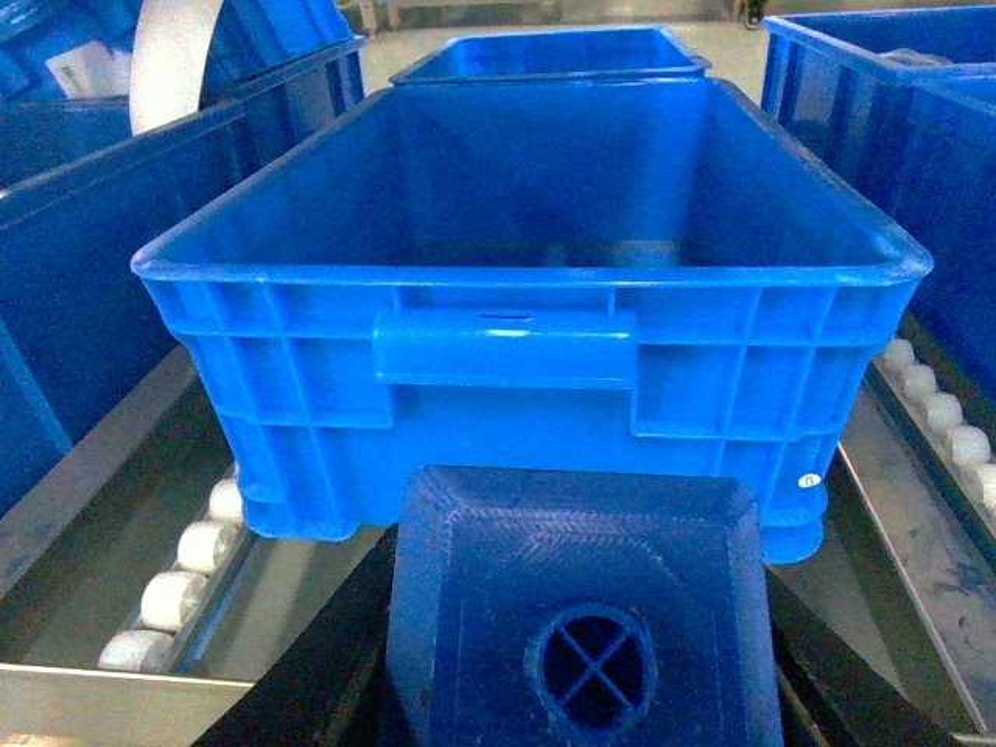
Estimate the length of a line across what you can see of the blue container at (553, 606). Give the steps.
Physical size ~ 4.1 cm
Edges: (391, 606), (766, 606)
Size in pixels = 766 - 391 = 375 px
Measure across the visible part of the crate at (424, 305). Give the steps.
Physical size ~ 30.7 cm
Edges: (151, 293), (894, 326)
Size in pixels = sqrt((894 - 151)**2 + (326 - 293)**2) = 744 px
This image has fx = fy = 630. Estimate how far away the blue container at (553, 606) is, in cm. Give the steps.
Depth = focal length * physical size / size in pixels = 630 * 4.1 / 375 = 6.9 cm
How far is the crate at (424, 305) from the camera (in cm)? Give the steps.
Depth = focal length * physical size / size in pixels = 630 * 30.7 / 744 = 26.0 cm
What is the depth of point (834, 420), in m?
0.276
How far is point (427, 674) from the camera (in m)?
0.063
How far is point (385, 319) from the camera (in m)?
0.250
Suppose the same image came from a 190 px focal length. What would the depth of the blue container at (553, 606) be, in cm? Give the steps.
Depth = focal length * physical size / size in pixels = 190 * 4.1 / 375 = 2.1 cm
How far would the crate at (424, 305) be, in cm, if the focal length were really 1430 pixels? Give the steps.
Depth = focal length * physical size / size in pixels = 1430 * 30.7 / 744 = 59.0 cm
